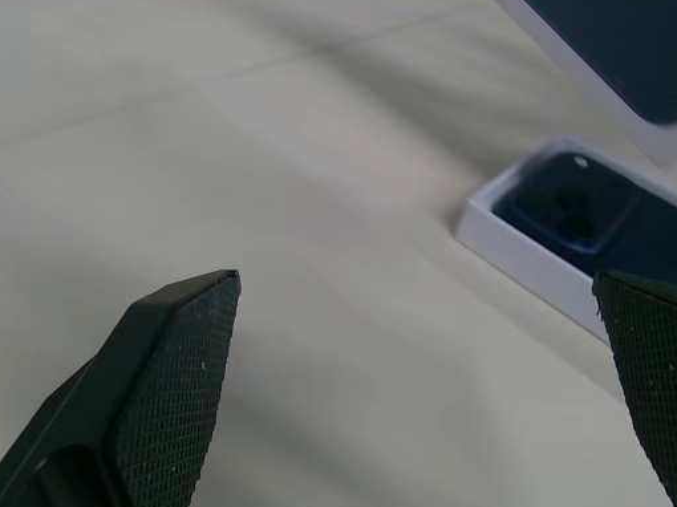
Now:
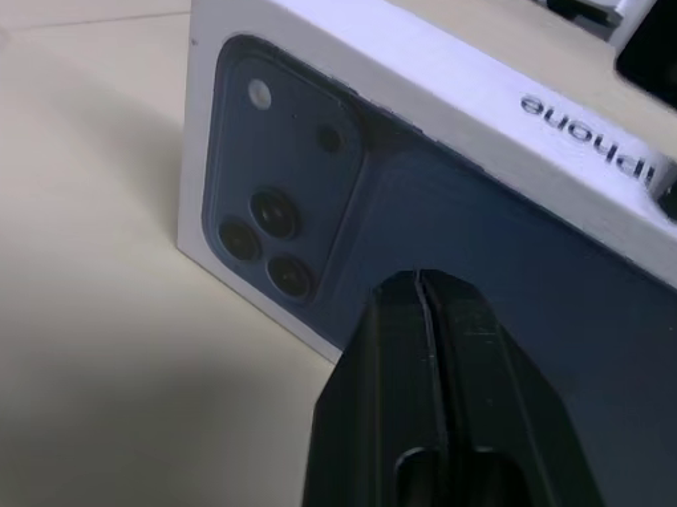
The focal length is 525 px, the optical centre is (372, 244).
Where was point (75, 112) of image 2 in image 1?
[266, 158]
